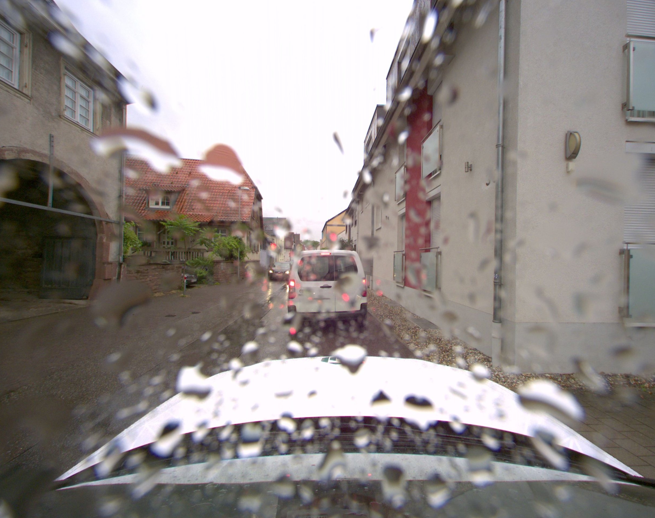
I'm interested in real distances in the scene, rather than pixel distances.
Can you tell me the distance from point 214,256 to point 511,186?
62.4 feet

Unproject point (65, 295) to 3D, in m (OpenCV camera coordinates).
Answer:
(-8.14, 1.12, 8.55)

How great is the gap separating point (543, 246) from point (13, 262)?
13.8 meters

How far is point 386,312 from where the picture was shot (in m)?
7.80

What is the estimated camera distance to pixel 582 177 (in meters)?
3.56

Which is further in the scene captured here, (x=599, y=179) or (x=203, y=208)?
(x=203, y=208)

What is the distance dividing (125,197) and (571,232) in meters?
12.2

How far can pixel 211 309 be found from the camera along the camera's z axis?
810 centimetres

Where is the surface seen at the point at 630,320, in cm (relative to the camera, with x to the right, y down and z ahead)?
(430, 86, 351)

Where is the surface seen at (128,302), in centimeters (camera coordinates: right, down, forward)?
(-656, 142, 900)

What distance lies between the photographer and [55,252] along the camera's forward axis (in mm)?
8522

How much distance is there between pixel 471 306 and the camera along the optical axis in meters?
4.60

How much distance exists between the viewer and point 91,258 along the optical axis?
8.62 metres

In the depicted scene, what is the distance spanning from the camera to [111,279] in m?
8.88

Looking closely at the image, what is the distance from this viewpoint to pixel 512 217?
11.8 feet

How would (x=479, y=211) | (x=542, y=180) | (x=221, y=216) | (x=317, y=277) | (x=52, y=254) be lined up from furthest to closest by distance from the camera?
(x=221, y=216) > (x=52, y=254) > (x=317, y=277) > (x=479, y=211) > (x=542, y=180)

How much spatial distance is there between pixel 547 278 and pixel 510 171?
1.60 meters

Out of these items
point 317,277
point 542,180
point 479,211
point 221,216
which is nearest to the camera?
point 542,180

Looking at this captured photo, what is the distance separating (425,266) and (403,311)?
6.17 ft

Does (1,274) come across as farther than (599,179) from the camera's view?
Yes

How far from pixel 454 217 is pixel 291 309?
3.85m

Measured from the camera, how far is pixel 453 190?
17.2 ft

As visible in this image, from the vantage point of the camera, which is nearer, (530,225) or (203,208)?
(530,225)
